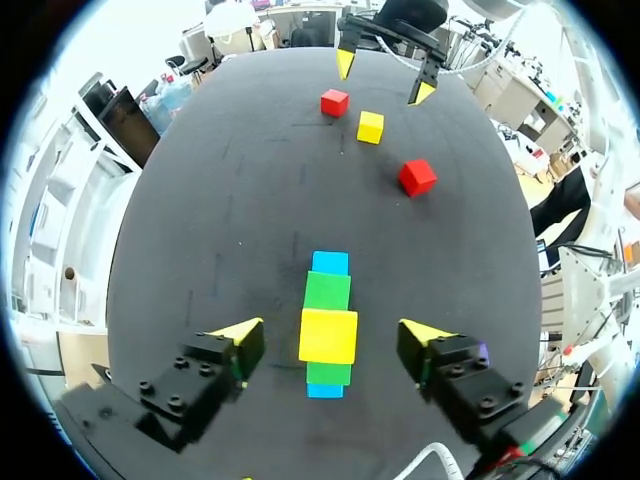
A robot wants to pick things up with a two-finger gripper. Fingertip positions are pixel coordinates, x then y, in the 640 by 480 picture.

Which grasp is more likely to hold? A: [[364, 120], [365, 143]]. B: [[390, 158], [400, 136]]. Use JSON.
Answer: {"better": "A", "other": "misses"}

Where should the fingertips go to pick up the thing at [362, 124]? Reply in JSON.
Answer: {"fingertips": [[350, 128], [387, 136]]}

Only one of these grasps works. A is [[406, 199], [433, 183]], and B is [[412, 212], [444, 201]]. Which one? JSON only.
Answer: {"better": "A", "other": "misses"}

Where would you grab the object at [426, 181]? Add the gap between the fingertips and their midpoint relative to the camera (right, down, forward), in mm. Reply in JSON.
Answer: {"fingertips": [[398, 163], [419, 205]], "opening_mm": 62, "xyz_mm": [94, -74, 233]}

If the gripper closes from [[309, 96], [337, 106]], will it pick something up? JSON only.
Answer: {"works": false, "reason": "finger_hits_object"}

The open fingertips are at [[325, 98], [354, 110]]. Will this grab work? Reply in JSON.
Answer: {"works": true}

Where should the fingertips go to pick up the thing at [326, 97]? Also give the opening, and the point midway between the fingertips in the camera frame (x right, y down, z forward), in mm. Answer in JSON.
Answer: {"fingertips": [[320, 102], [349, 113]], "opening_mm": 53, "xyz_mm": [7, -209, 272]}

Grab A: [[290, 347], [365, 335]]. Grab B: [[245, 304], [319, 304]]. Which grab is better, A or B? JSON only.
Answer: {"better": "A", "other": "finger_hits_object"}

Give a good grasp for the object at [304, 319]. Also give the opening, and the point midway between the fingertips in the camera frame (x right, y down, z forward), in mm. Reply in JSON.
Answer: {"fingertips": [[288, 329], [364, 331]], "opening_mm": 53, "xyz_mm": [-2, 60, 136]}

